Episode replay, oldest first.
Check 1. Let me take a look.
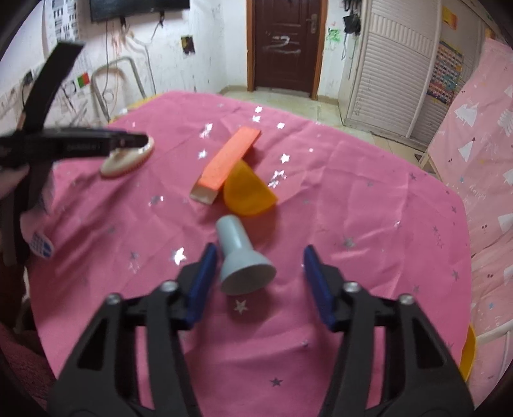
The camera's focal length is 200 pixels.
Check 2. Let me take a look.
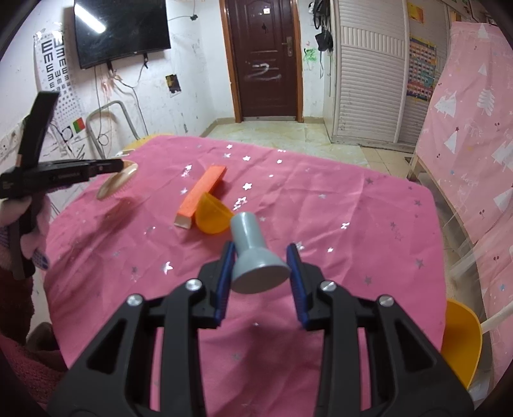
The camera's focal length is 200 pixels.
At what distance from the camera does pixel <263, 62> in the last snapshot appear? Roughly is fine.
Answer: about 197 cm
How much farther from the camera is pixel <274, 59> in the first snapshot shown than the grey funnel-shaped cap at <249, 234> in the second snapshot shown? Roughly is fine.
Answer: 182 cm
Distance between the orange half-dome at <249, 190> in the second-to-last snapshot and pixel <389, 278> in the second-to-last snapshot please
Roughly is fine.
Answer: about 13 cm
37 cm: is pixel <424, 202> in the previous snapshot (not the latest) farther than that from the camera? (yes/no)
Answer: no
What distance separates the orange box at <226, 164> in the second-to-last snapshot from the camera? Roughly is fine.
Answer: about 16 cm
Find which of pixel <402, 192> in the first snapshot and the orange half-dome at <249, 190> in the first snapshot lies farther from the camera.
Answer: pixel <402, 192> in the first snapshot
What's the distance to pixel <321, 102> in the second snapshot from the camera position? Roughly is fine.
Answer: about 217 cm
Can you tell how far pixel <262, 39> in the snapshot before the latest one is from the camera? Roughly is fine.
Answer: about 176 cm
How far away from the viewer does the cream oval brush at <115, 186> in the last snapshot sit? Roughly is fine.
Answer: about 20 cm
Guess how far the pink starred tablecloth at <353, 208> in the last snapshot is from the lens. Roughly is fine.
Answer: about 20 cm
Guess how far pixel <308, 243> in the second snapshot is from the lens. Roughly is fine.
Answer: about 18 cm
